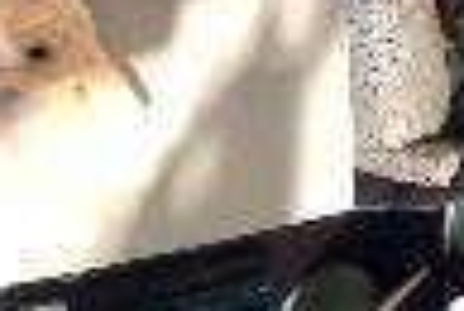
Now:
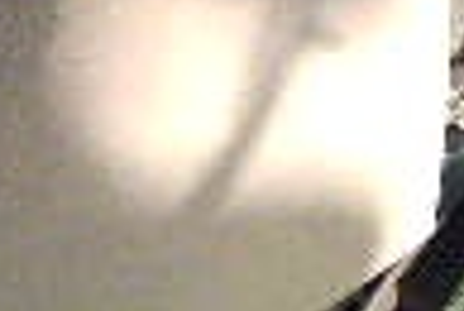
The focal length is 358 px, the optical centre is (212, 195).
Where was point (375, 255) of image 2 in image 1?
[304, 203]
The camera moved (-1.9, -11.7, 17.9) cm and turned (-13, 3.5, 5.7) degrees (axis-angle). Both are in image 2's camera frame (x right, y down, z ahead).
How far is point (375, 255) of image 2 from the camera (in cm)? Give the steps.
Match in image 1: (304, 203)
Lens distortion: too large to triangulate
Depth by eye ≈ 18.6 cm
